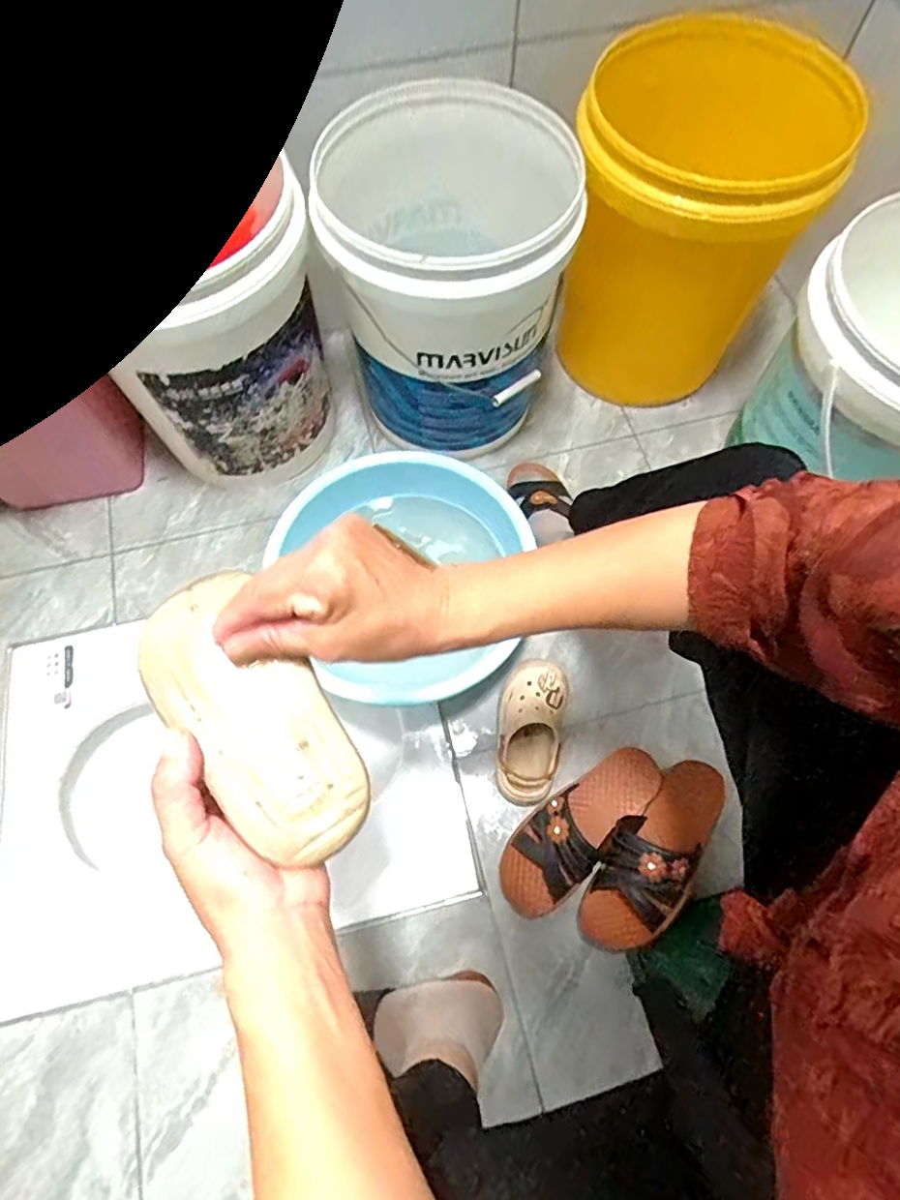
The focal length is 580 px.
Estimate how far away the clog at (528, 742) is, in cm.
71.0
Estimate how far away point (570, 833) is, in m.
0.639
